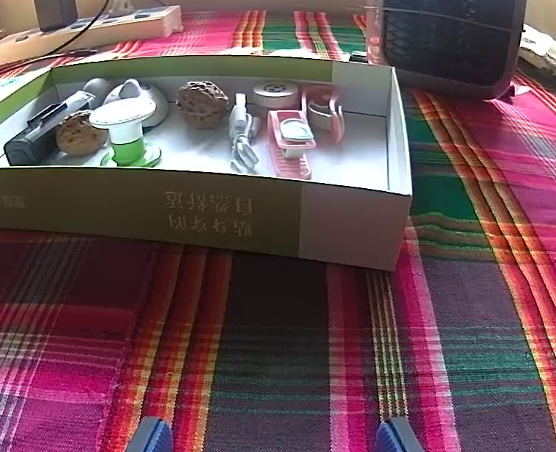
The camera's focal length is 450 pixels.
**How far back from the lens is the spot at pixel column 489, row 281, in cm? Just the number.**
16.8

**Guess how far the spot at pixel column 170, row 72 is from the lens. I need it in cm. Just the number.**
28.4

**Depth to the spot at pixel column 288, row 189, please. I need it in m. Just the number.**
0.153

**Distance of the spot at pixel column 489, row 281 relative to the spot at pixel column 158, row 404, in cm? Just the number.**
13.4

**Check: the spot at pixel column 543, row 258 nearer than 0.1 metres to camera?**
No.

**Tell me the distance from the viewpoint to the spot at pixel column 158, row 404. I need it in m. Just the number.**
0.125

